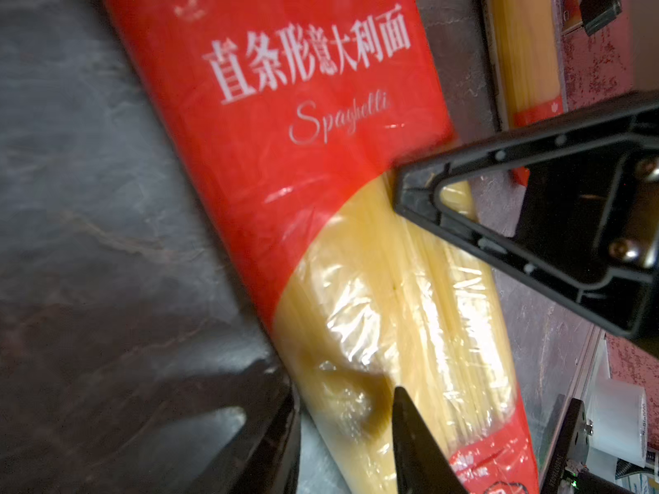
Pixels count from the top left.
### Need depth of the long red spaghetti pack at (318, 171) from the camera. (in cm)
7.8 cm.

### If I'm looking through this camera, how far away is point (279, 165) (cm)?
7.5 cm.

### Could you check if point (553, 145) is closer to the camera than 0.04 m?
Nope.

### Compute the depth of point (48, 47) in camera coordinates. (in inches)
2.7 in.

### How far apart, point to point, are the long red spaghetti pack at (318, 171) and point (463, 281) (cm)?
6.5 cm.

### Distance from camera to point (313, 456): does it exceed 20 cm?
Nope.

